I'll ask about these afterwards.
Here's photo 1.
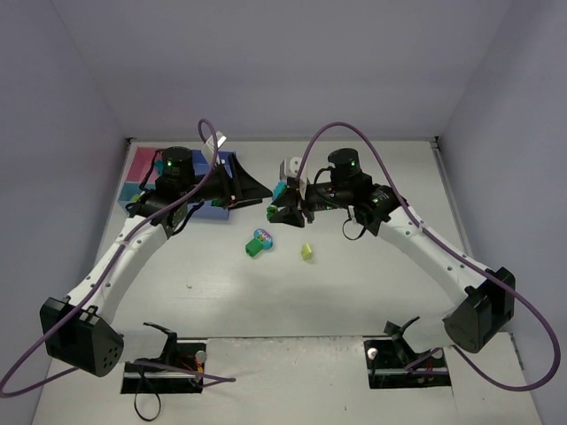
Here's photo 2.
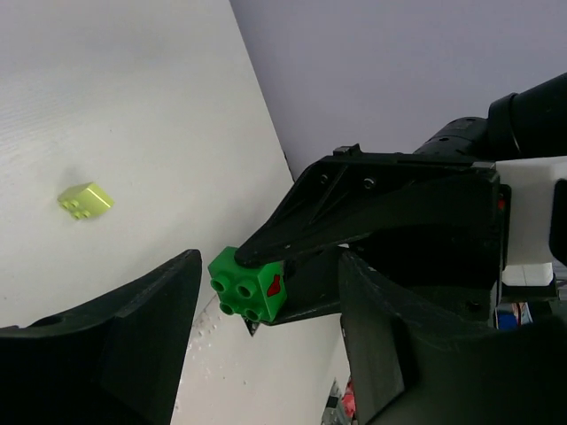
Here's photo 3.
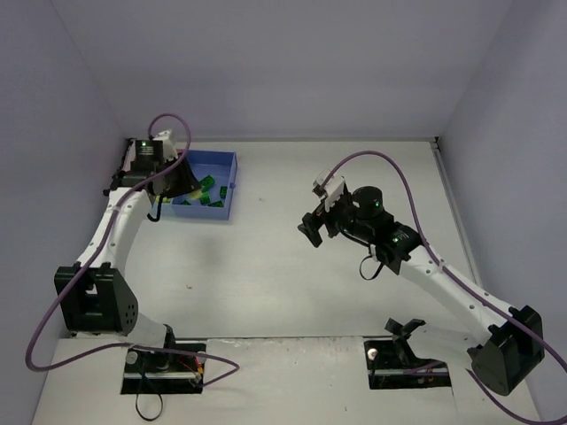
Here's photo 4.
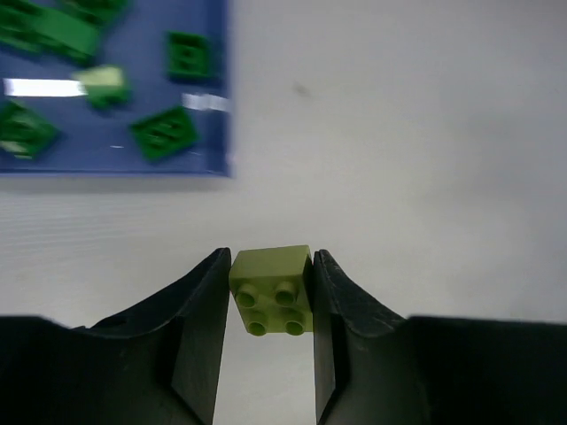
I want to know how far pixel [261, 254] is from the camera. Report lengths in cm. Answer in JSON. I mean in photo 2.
{"estimate_cm": 16.4}

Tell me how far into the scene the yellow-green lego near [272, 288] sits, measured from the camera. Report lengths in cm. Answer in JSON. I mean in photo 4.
{"estimate_cm": 12.8}

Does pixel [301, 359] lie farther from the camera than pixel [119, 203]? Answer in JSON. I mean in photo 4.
{"estimate": true}

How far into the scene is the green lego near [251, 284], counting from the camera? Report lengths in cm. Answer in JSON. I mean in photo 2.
{"estimate_cm": 16.2}

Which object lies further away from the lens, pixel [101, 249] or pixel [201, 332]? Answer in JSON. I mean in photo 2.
{"estimate": "pixel [201, 332]"}

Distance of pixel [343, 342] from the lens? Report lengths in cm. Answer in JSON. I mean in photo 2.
{"estimate_cm": 102.3}

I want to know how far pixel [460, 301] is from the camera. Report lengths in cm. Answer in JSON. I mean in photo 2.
{"estimate_cm": 17.1}

